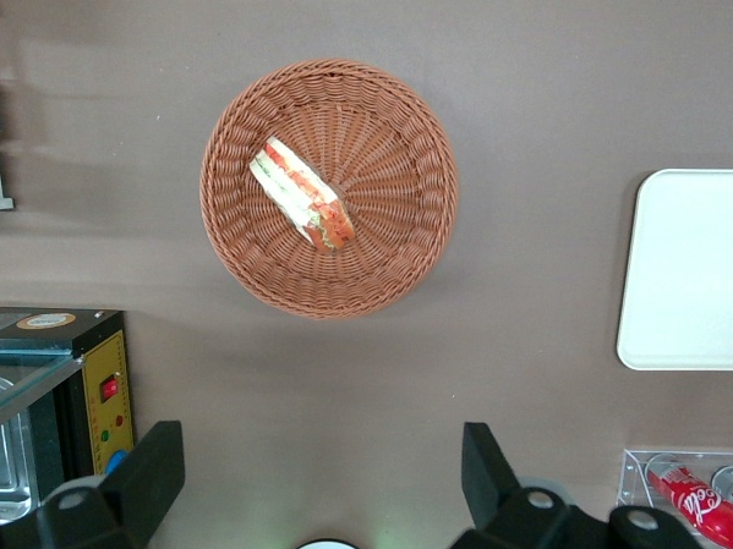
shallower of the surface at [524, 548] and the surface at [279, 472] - The surface at [524, 548]
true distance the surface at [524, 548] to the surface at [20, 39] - 72.0 centimetres
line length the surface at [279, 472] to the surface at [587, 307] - 48.7 centimetres
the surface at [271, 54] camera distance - 55.9 centimetres
